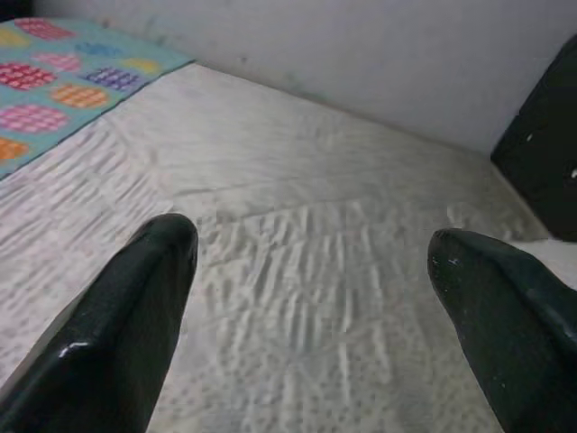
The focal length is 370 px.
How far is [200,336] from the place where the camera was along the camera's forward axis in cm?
47.8

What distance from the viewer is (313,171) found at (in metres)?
0.94

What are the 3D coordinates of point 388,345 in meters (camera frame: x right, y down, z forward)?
(0.145, 0.196, 0.556)

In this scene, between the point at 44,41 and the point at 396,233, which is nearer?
the point at 396,233

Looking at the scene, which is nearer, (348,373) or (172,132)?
(348,373)

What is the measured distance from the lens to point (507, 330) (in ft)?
0.23

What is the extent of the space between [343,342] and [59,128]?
0.72 meters

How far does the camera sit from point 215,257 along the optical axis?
0.60 m

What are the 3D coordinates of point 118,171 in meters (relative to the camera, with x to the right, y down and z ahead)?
(-0.340, -0.088, 0.711)

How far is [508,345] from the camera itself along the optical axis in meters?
0.07

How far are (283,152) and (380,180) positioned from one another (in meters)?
0.28

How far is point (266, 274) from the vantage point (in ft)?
1.97

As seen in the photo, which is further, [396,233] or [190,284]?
[396,233]

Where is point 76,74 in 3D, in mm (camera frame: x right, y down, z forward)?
(-590, -388, 990)

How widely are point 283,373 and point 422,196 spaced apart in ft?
2.31

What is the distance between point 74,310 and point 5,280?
52.3cm

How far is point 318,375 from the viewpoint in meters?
0.48

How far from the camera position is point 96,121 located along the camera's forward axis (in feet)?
2.75

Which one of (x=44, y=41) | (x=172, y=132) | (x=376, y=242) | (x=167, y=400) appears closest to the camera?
(x=167, y=400)

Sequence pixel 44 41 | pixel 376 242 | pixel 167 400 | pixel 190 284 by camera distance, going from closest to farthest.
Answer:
pixel 190 284 → pixel 167 400 → pixel 376 242 → pixel 44 41

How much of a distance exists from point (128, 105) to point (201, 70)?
1.478 ft

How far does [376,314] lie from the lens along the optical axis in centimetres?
60.2

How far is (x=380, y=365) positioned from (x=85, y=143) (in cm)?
70.4
